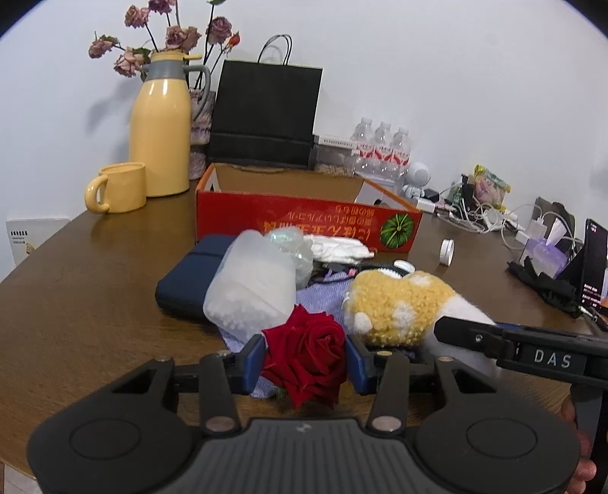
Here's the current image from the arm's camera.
The distance from the camera to the navy pouch at pixel (186, 279) is 230 mm.
The z-distance from the camera to the yellow jug at pixel (160, 129) is 446 mm.
Comparing the spot at (88, 368) and the black paper bag at pixel (266, 114), the more distant object is the black paper bag at pixel (266, 114).
The depth at the purple cloth at pixel (323, 295) is 271 mm.
Between the spot at (111, 231) and the spot at (250, 305), the object deeper in the scene is the spot at (111, 231).
The spot at (88, 248) is at a depth of 304 mm.
The distance from the camera to the frosted plastic container at pixel (253, 285) is 190 mm.
The vector from the frosted plastic container at pixel (253, 285) to the spot at (250, 305) has a length of 14 mm.
